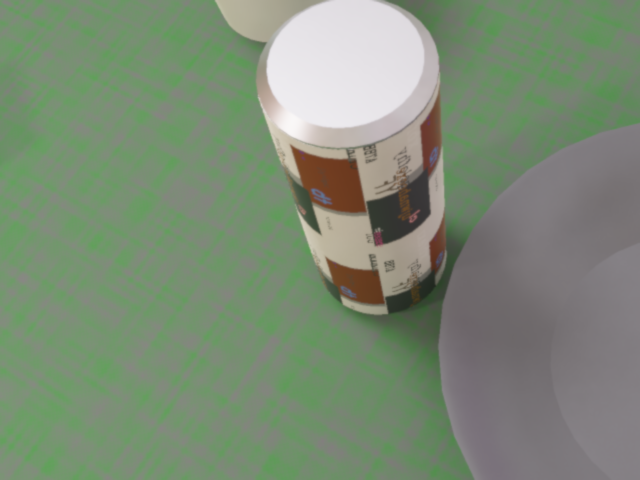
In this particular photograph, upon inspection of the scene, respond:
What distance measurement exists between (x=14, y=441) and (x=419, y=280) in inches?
6.83

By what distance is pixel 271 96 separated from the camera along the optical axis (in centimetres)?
26.1

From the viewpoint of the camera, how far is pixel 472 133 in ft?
1.32

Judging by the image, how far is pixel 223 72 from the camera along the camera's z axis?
435 millimetres

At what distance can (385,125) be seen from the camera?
0.25 m

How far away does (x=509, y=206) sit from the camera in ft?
1.18

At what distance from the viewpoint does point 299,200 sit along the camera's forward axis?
0.30 m

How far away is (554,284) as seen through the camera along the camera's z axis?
35.9 cm

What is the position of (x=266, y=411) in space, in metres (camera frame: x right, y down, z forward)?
(-0.021, 0.067, 0.359)

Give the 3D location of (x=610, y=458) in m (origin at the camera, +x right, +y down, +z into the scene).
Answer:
(0.104, 0.078, 0.330)

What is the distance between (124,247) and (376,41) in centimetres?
18.1

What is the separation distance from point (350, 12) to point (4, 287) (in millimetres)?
214

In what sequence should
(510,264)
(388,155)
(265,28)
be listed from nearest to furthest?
(388,155) < (510,264) < (265,28)

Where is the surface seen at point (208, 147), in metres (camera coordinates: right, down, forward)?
(-0.050, -0.042, 0.418)

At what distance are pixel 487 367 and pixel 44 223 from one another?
206mm

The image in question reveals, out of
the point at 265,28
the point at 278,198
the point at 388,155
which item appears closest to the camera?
the point at 388,155

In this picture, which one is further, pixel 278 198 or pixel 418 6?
pixel 418 6

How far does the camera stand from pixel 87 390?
14.71 inches

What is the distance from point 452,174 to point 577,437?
12.2 cm

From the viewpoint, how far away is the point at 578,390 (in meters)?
0.34

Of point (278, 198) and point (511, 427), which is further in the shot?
point (278, 198)

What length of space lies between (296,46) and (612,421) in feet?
0.59
